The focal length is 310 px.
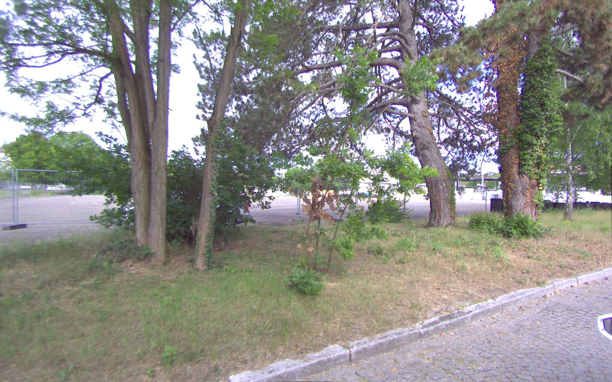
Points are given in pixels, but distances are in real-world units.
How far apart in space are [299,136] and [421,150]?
251 inches

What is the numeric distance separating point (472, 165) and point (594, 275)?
461 inches

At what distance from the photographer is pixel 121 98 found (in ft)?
18.8

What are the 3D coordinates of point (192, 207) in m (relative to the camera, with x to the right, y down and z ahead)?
(-2.33, 0.28, 6.31)

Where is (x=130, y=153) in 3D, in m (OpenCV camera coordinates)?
(-2.97, -0.64, 5.23)

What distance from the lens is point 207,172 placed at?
5.07 metres

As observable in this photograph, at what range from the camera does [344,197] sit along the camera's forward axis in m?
5.47

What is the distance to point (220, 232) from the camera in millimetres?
8372

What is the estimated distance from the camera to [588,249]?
7.68 m

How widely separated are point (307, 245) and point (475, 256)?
11.7 feet

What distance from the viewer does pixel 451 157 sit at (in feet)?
50.6

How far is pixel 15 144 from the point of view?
59.8 metres

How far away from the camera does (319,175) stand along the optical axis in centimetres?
467

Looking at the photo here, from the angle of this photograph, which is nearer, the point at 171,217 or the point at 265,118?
the point at 171,217

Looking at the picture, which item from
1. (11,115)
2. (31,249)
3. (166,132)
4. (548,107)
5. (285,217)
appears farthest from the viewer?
(285,217)

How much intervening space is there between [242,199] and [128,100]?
2684 mm

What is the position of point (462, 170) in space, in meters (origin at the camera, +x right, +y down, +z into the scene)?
(8.33, -1.17, 16.93)

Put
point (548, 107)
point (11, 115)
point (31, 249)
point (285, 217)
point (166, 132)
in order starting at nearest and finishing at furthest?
point (166, 132), point (31, 249), point (11, 115), point (548, 107), point (285, 217)

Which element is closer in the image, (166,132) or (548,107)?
(166,132)

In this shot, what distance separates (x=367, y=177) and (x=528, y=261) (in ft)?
12.9

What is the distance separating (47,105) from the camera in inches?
290

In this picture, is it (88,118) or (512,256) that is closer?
(512,256)

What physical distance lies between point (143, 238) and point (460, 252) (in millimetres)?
5932
